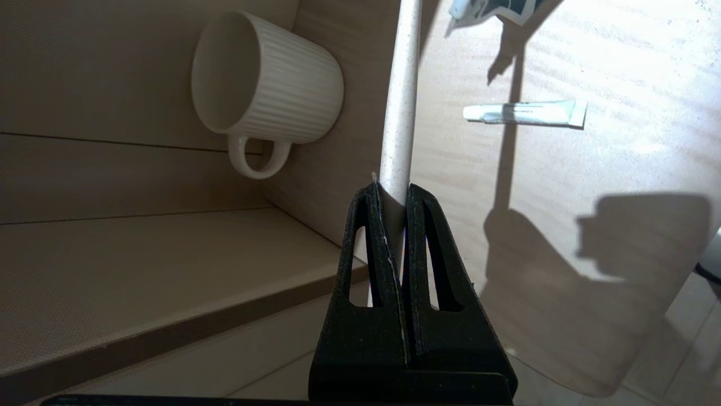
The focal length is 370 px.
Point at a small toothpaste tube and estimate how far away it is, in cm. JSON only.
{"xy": [524, 113], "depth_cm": 23.6}
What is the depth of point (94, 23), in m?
0.26
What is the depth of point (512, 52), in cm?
24.2
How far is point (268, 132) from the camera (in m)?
0.29
